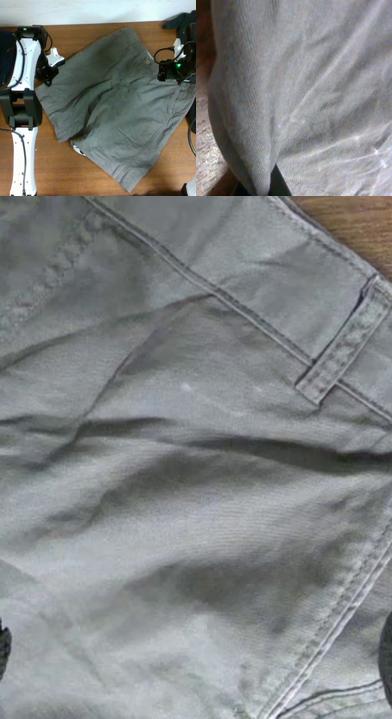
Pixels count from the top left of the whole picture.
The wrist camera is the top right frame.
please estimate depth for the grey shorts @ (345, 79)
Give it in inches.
4.1

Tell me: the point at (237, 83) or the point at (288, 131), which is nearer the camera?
point at (237, 83)

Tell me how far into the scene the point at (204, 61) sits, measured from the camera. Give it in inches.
2.8

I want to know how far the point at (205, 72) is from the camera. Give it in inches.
2.9

